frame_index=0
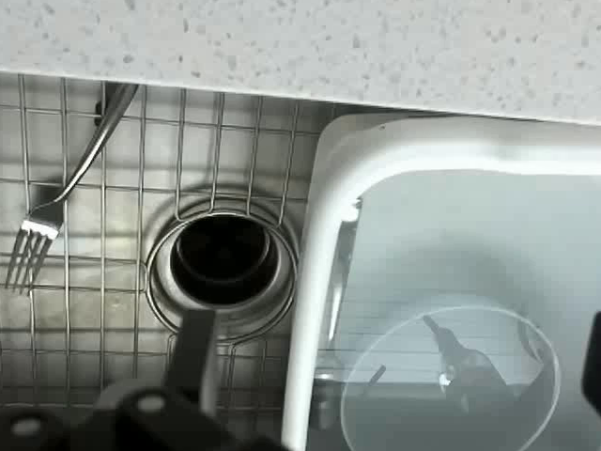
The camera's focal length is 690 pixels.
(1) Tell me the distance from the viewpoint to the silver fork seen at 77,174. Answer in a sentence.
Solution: From the viewpoint of this photo, the silver fork seen at 77,174 is 49.1 cm away.
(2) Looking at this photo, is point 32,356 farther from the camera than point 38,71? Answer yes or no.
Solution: yes
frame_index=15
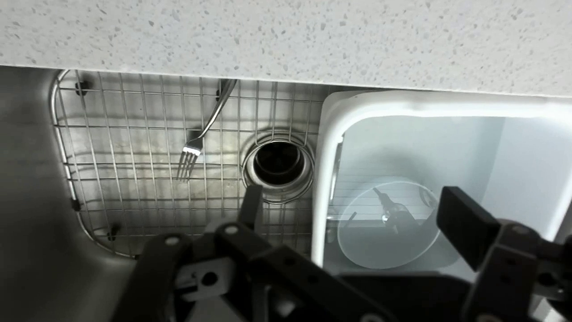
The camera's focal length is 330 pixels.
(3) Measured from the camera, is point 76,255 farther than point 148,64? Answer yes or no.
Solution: yes
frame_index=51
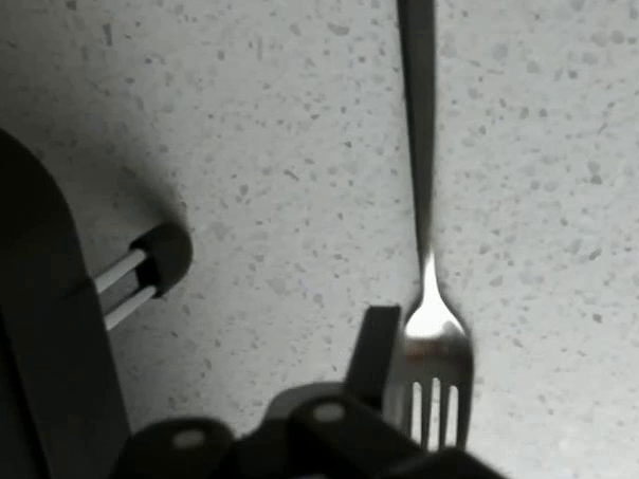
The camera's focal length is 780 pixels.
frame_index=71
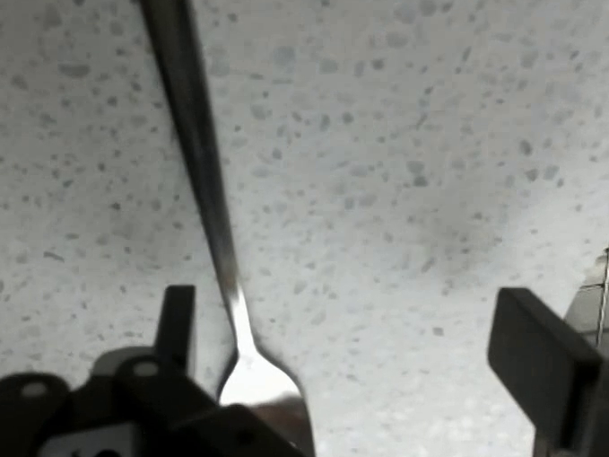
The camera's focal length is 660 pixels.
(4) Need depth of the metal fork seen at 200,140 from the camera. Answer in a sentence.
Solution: The distance between the lens and the metal fork seen at 200,140 is 15.1 cm.
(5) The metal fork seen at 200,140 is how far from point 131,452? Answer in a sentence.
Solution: The distance from point 131,452 to the metal fork seen at 200,140 is 7.1 cm.
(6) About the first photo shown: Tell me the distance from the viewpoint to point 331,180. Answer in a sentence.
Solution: The range from the camera to point 331,180 is 35.5 cm.
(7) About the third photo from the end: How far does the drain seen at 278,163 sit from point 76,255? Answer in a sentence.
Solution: The real-world distance between point 76,255 and the drain seen at 278,163 is approximately 35.9 cm.
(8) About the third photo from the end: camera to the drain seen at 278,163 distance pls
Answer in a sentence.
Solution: The drain seen at 278,163 is at a depth of 57.1 cm.
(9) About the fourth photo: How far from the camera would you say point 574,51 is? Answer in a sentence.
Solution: The range from the camera to point 574,51 is 15.6 cm.
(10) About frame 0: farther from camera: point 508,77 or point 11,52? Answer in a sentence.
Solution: Between point 508,77 and point 11,52, the one lying at greater depth is point 508,77.
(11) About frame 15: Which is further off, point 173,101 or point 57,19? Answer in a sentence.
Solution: Of point 173,101 and point 57,19, the camera is farther from point 173,101.
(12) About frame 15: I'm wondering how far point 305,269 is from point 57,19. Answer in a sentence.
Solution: Between point 57,19 and point 305,269, the distance is 25.2 cm.
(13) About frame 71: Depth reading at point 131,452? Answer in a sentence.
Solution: The distance between the camera and point 131,452 comes out to 11.3 cm.
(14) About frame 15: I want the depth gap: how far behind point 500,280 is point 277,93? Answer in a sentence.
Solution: Subtracting the depth of point 500,280 from that of point 277,93 gives 41.7 cm.
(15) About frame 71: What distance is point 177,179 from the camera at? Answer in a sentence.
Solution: Judging by eye, point 177,179 is 15.6 cm from the camera.
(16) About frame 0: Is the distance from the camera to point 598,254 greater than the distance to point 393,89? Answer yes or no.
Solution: yes
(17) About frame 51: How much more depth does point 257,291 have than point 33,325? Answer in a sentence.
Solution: Point 257,291 sits deeper in the scene than point 33,325, by 7.6 cm.
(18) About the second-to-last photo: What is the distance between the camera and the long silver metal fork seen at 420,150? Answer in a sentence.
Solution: The long silver metal fork seen at 420,150 is at a depth of 22.7 cm.
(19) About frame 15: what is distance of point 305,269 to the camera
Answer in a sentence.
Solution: Point 305,269 is at a depth of 8.9 cm.
